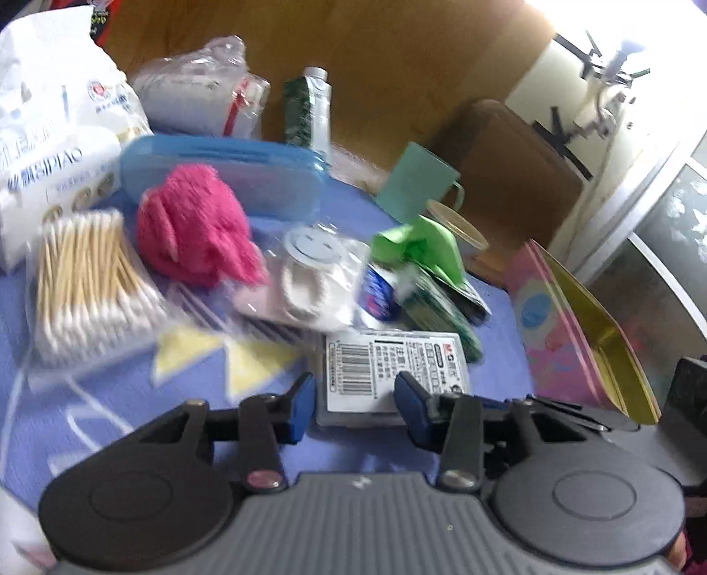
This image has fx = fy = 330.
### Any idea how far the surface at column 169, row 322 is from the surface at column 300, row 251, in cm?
It comes to 9.2 centimeters.

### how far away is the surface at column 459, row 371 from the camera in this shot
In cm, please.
17.0 centimeters.

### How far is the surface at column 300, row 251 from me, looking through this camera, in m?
0.202 meters from the camera.

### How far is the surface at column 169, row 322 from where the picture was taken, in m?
The surface at column 169, row 322 sits about 0.144 meters away.

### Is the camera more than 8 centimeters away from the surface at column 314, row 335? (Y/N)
Y.

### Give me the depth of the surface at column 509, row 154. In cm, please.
That's 46.7 centimeters.

